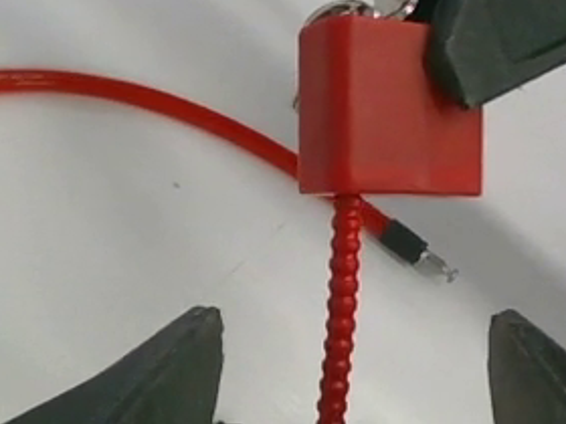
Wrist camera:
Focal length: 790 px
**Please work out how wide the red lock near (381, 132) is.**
2.9 centimetres.

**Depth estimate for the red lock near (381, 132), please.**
13.8 centimetres.

